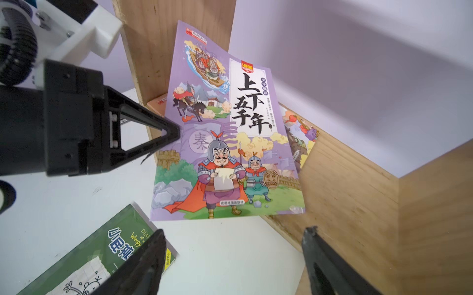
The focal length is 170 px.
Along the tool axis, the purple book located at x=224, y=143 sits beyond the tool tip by 12.6 cm.
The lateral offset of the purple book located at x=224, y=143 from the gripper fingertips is 1.1 cm to the left.
